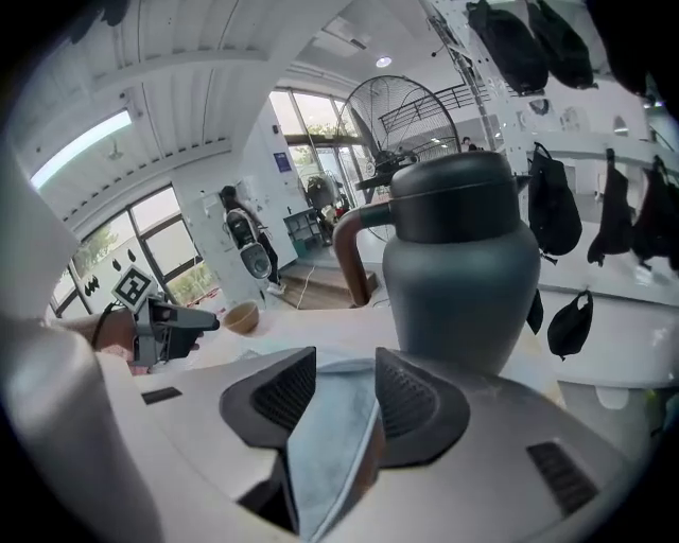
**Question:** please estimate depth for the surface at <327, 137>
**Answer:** ~158.4 inches.

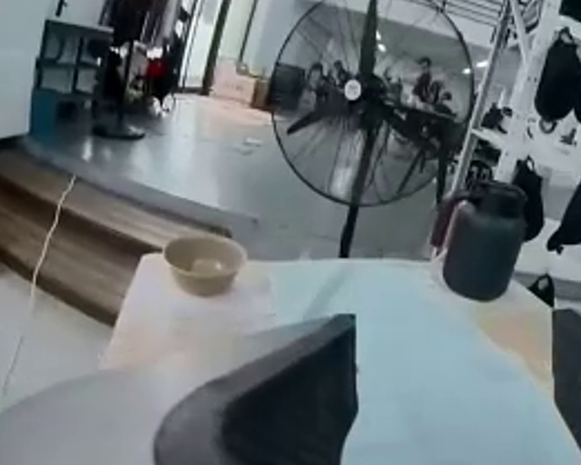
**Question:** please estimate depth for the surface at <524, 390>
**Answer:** ~14.6 inches.

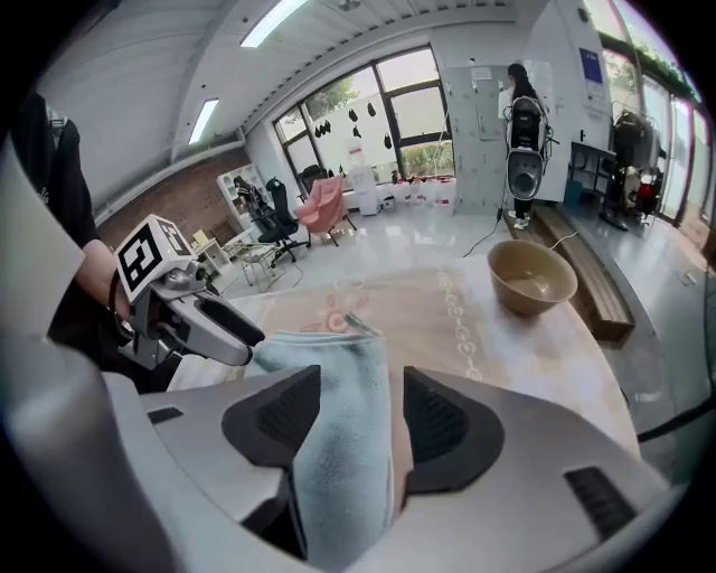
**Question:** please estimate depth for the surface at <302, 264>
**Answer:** ~86.6 inches.

